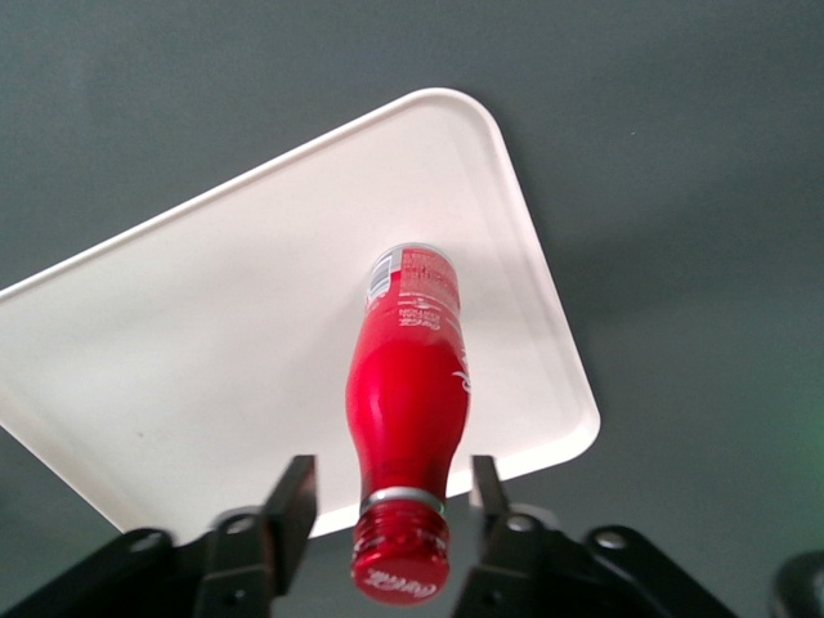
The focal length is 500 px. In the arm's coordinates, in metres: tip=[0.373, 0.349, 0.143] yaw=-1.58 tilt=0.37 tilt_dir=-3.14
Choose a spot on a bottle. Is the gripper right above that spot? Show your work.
Bottle: at (407, 386)
Spot straight below the gripper: (386, 480)
Error right in the picture ≈ 0.008 m
Error up in the picture ≈ 0.025 m
Picture right, in the arm's axes = (cos(yaw), sin(yaw)) = (cos(-1.58), sin(-1.58)) = (-0.009, -1.000)
Picture up, in the arm's axes = (-sin(yaw), cos(yaw)) = (1.000, -0.009)
Move = error right · picture right + error up · picture up = 0.008 · (-0.009, -1.000) + 0.025 · (1.000, -0.009) = (0.025, -0.008) m
Goal = tip + move = (0.373, 0.349) + (0.025, -0.008) = (0.398, 0.341) m
Length of the move = √(0.025² + (-0.008)²) = 0.026 m
Lined up (within 0.02 m)? 0.026 ≥ 0.02, so no
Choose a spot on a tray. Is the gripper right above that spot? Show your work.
Tray: at (175, 357)
Spot straight below the gripper: (386, 480)
Error right in the picture ≈ -0.145 m
Error up in the picture ≈ -0.052 m, after correcting for the viewing angle (in raw pixels, the point is above the landing spot)
Picture right, in the arm's axes = (cos(yaw), sin(yaw)) = (cos(-1.58), sin(-1.58)) = (-0.009, -1.000)
Picture up, in the arm's axes = (-sin(yaw), cos(yaw)) = (1.000, -0.009)
Move = error right · picture right + error up · picture up = -0.145 · (-0.009, -1.000) + (-0.052) · (1.000, -0.009) = (-0.051, 0.145) m
Goal = tip + move = (0.373, 0.349) + (-0.051, 0.145) = (0.322, 0.494) m
Length of the move = √((-0.051)² + 0.145²) = 0.154 m
Lined up (within 0.02 m)? 0.154 ≥ 0.02, so no
